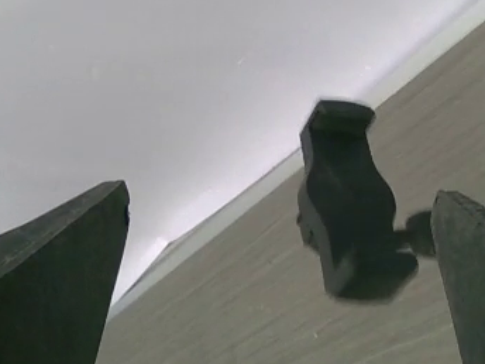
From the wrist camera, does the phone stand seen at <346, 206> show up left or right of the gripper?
right

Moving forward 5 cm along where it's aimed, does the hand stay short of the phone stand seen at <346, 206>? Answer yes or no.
No

